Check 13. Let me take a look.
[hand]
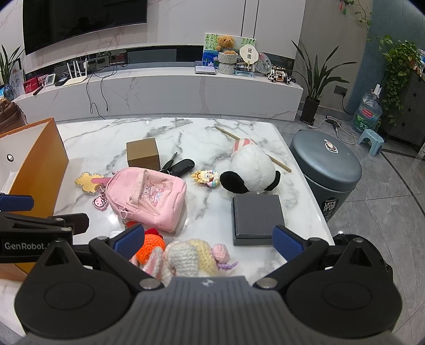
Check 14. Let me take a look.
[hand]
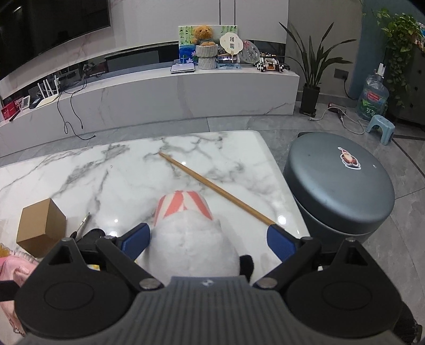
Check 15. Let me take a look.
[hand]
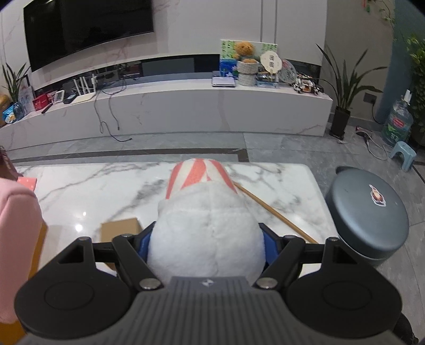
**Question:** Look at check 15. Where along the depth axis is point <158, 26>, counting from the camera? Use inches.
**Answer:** Along the camera's viewing axis, point <158, 26> is 40 inches out.

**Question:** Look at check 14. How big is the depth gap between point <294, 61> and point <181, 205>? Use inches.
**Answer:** The depth gap between point <181, 205> and the farther point <294, 61> is 41 inches.

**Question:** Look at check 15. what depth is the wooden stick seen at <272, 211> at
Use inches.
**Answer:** The depth of the wooden stick seen at <272, 211> is 13 inches.

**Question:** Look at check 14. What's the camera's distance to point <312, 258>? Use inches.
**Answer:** Point <312, 258> sits 3 inches from the camera.

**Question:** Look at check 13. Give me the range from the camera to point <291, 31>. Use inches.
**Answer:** The scene depth at point <291, 31> is 46 inches.

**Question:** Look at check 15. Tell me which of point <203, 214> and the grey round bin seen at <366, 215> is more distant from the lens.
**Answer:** For point <203, 214> versus the grey round bin seen at <366, 215>, the deeper object is the grey round bin seen at <366, 215>.

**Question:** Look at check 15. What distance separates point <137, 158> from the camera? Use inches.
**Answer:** Looking through the camera, point <137, 158> is about 44 inches away.

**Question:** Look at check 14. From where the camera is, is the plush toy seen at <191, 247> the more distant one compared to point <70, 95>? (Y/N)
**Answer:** N

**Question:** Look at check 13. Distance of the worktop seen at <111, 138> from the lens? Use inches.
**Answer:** The distance from the camera to the worktop seen at <111, 138> is 18 inches.

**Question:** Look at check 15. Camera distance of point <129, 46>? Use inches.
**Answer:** The distance from the camera to point <129, 46> is 44 inches.

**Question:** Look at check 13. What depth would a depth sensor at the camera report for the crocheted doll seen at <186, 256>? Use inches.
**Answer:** The distance from the camera to the crocheted doll seen at <186, 256> comes out to 7 inches.

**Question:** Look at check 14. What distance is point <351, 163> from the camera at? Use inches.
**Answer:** Measured from the camera, point <351, 163> is 12 inches away.

